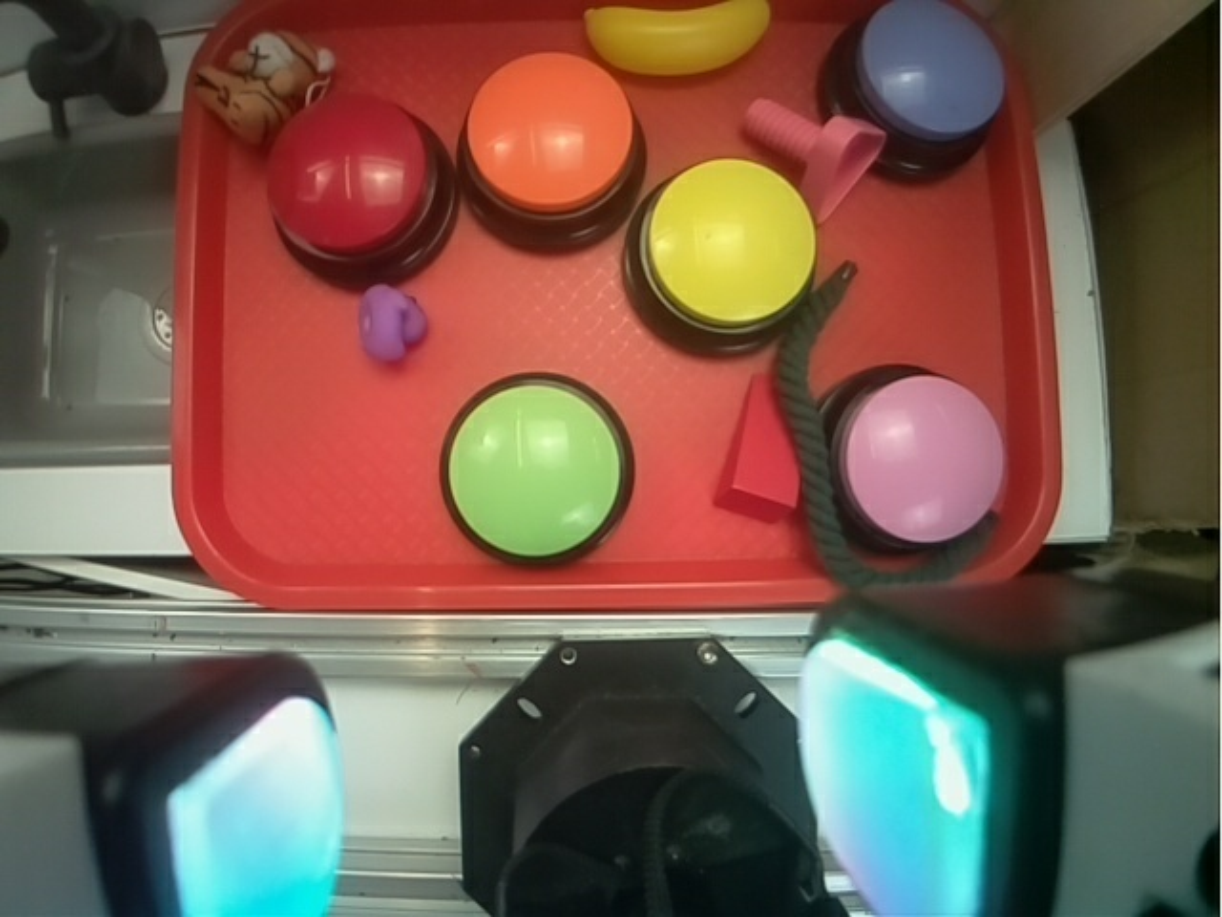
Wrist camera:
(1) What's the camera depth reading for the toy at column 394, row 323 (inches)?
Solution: ~10.4 inches
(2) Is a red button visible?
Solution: yes
